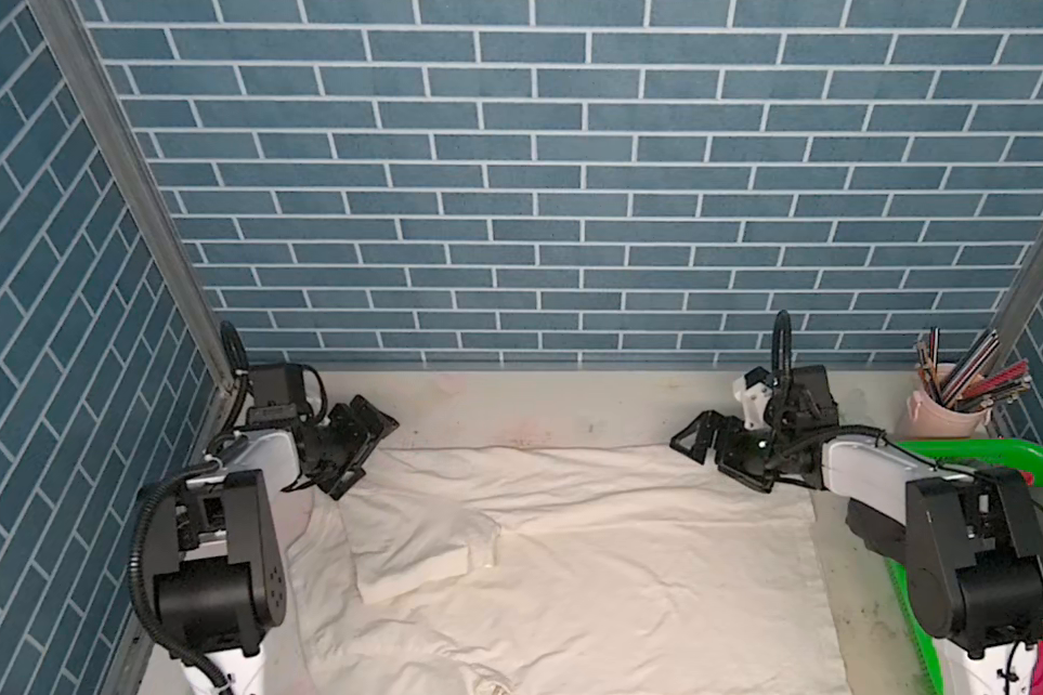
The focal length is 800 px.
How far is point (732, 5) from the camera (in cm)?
85.9
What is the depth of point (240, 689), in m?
0.618
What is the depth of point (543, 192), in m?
1.032
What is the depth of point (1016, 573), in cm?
61.9
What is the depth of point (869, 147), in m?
0.991
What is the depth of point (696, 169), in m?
1.007
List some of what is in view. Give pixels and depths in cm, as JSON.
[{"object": "coloured pencils bundle", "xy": [972, 377], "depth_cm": 107.1}]
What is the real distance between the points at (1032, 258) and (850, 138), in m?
0.351
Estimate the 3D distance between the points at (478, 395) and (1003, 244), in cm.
77.7
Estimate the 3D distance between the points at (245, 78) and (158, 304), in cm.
34.0
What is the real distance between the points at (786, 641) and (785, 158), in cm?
59.6
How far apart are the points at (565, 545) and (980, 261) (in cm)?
71.3
